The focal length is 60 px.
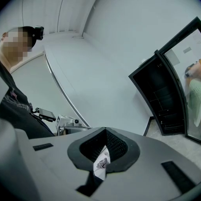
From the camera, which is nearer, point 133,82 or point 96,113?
point 133,82

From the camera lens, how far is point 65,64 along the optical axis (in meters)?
0.74

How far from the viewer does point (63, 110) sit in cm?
77.3

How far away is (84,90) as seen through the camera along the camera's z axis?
72.9 centimetres

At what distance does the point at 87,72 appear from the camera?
832mm

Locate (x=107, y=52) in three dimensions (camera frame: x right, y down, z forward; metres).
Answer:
(0.126, -1.044, 1.082)

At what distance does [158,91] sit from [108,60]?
1097mm

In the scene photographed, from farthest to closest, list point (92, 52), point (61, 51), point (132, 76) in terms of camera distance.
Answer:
point (92, 52) → point (61, 51) → point (132, 76)

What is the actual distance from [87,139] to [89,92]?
70.8 centimetres

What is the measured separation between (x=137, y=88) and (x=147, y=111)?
2.742 feet

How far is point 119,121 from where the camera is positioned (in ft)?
2.54

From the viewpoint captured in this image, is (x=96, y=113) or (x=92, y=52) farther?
(x=92, y=52)

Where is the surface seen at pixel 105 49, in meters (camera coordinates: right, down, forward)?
(0.098, -1.111, 1.053)

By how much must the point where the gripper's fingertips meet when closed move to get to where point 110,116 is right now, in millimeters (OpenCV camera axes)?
(127, 162, 642)

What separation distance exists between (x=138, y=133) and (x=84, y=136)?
1108mm

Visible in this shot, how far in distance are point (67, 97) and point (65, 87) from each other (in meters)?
0.12

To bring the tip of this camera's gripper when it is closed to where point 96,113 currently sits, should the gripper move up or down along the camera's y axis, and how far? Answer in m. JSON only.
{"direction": "down", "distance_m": 0.106}

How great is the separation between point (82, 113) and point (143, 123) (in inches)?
42.39

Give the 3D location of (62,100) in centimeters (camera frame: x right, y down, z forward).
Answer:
(-56.0, 0.5, 79.9)

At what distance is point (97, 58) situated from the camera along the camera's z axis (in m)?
1.01

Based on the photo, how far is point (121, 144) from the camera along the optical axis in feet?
0.20

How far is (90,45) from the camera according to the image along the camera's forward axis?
1116 mm

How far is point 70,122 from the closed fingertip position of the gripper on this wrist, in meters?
0.16

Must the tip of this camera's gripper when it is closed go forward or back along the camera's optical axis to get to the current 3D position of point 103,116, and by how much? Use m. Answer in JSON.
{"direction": "forward", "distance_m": 0.611}

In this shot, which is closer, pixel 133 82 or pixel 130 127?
pixel 133 82

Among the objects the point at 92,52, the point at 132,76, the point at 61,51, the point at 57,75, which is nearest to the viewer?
the point at 132,76

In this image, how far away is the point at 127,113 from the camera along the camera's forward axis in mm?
863
